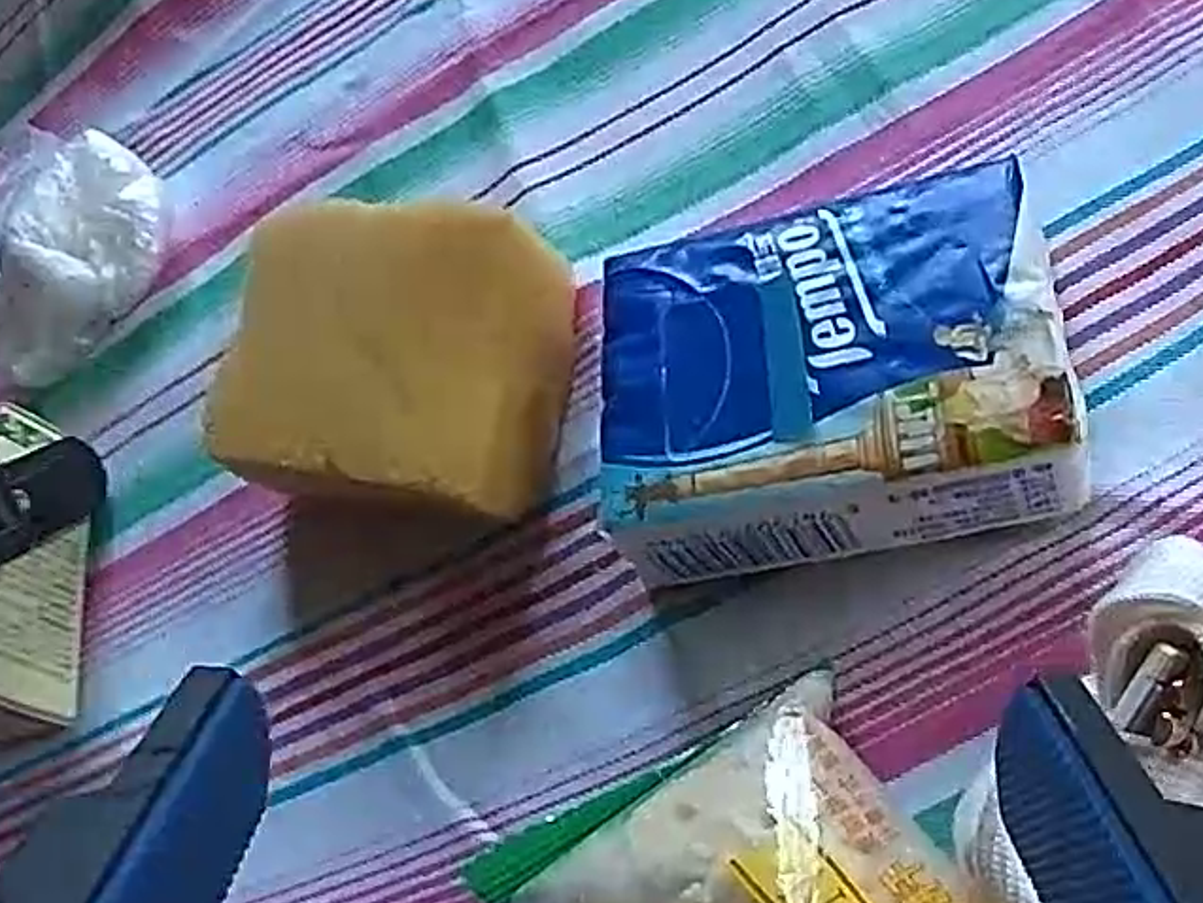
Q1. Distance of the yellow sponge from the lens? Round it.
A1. 20cm.

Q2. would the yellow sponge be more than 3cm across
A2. Yes.

